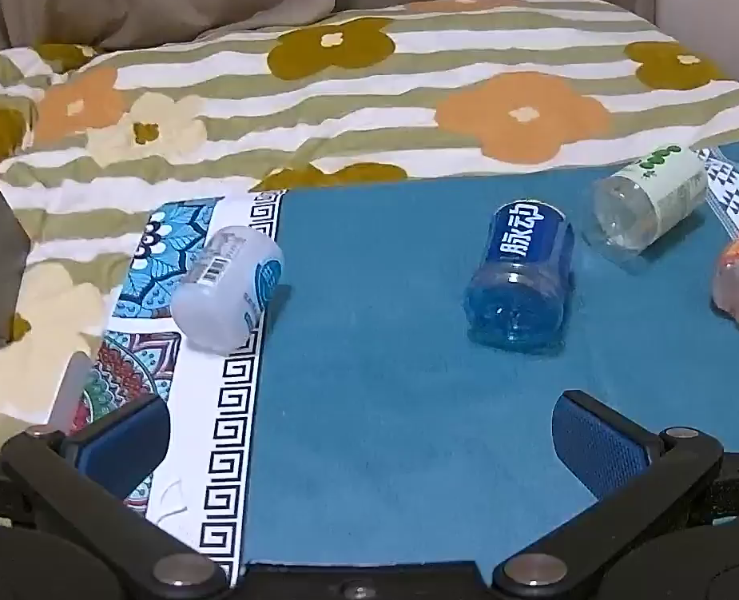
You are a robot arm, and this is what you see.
**Which one is more in the foreground, the surface at [160, 119] or the surface at [299, 384]? Reply in plain English.**
Measured from the camera, the closer of the surface at [160, 119] and the surface at [299, 384] is the surface at [299, 384].

**How far does the camera sit from the surface at [221, 245]? No need to be exact. Reply in plain English.**
The surface at [221, 245] sits 16 inches from the camera.

**Camera distance of the surface at [170, 159]? No need to be exact. Reply in plain English.**
The distance from the camera to the surface at [170, 159] is 39 inches.

**Tell me if the surface at [222, 415] is beyond 20 inches from the camera. Reply YES or NO.**
NO

**Estimate depth: the surface at [391, 295]. No need to be exact. Reply in plain English.**
The distance from the camera to the surface at [391, 295] is 17 inches.

**I want to know how far the surface at [176, 448] is from the camera. No need to be exact. Reply in plain English.**
The estimated depth of the surface at [176, 448] from the camera is 14 inches.

